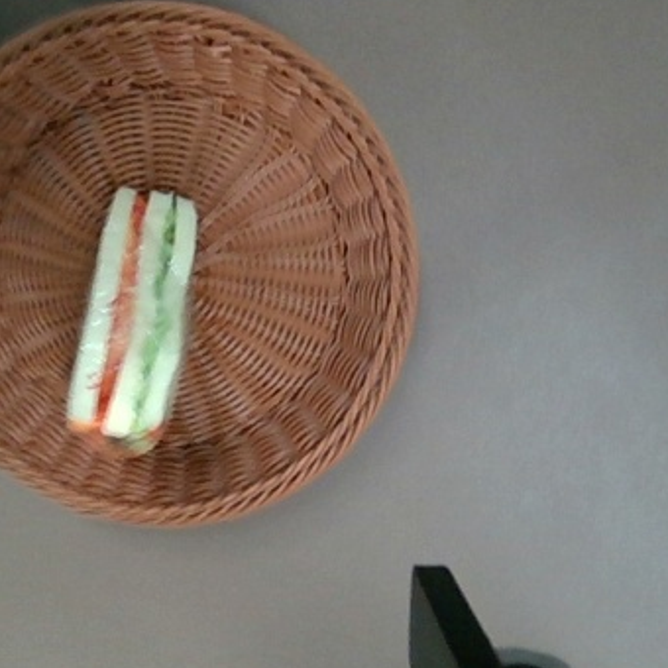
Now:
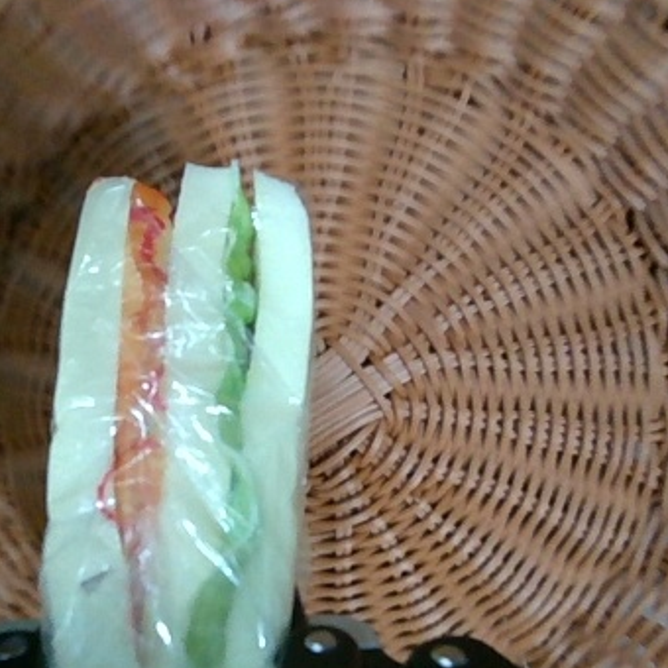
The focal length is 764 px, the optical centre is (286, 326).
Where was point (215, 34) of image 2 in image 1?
[114, 82]
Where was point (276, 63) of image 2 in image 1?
[146, 98]
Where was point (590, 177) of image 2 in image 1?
[306, 165]
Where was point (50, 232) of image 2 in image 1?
[31, 182]
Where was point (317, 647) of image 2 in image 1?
on the gripper
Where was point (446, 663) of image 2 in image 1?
on the gripper
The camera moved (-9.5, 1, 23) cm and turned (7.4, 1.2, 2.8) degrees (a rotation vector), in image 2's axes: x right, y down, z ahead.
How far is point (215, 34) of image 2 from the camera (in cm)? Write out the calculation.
Match in image 1: (114, 82)
Lens distortion: small
Without the rotation = (114, 82) rotated by (-7.4, -1.2, -2.8) degrees = (94, 195)
Parallax in y = 195 - 34 = 161 px
Pixels from centre = 195 - 326 = -131 px
Depth = (focal length * move down - pixels from centre * move ahead) / parallax = (764 * 1 - (-131) * 23) / 161 = (764 - (-3013)) / 161 = 3777 / 161 = 23.5 cm
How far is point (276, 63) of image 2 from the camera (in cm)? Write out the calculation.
Match in image 1: (146, 98)
Lens distortion: small
Without the rotation = (146, 98) rotated by (-7.4, -1.2, -2.8) degrees = (125, 209)
Parallax in x = 125 - 276 = -151 px
Pixels from centre = 125 - 286 = -161 px
Depth = (focal length * move right - pixels from centre * move ahead) / parallax = (764 * (-9.5) - (-161) * 23) / (-151) = (-7258 - (-3703)) / (-151) = -3555 / (-151) = 23.5 cm
